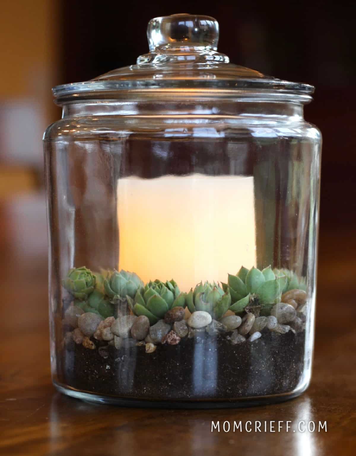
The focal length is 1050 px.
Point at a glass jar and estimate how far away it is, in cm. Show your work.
Position in the image: (183, 228)
Endpoints: (181, 406), (183, 14)
Size in the image = √((183 - 181)² + (406 - 14)²) = 392 px
Actual size ≈ 22.4 cm
Depth = focal length × actual size / size in the image = 1050 × 22.4 / 392 = 60.0 cm
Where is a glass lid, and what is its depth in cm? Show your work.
Position in the image: (181, 65)
Endpoints: (53, 90), (312, 86)
Size in the image = √((312 - 53)² + (90 - 86)²) = 259 px
Actual size ≈ 15.1 cm
Depth = focal length × actual size / size in the image = 1050 × 15.1 / 259 = 61.2 cm
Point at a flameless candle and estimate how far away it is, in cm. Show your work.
Position in the image: (187, 227)
Endpoints: (118, 227), (254, 226)
Size in the image = √((254 - 118)² + (227 - 226)²) = 136 px
Actual size ≈ 7.7 cm
Depth = focal length × actual size / size in the image = 1050 × 7.7 / 136 = 59.4 cm
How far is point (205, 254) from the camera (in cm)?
59.6
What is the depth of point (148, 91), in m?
0.592
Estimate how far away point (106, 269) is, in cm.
61.2
